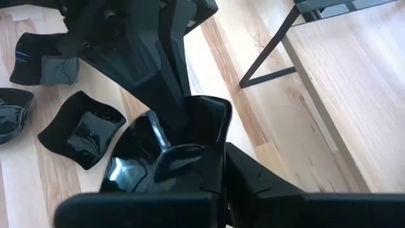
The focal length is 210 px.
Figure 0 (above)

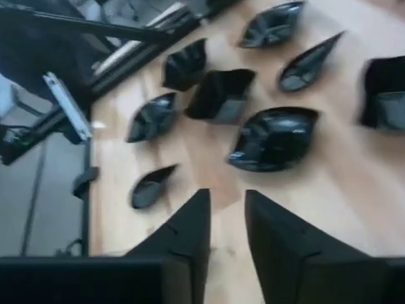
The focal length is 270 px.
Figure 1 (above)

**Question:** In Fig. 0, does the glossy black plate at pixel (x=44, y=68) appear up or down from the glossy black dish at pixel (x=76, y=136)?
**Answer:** up

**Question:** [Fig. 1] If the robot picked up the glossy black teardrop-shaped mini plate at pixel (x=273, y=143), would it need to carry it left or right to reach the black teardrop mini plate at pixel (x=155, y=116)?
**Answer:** left

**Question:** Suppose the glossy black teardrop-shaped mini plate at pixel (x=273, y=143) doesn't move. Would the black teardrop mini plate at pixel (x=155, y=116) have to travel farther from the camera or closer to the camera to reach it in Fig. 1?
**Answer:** closer

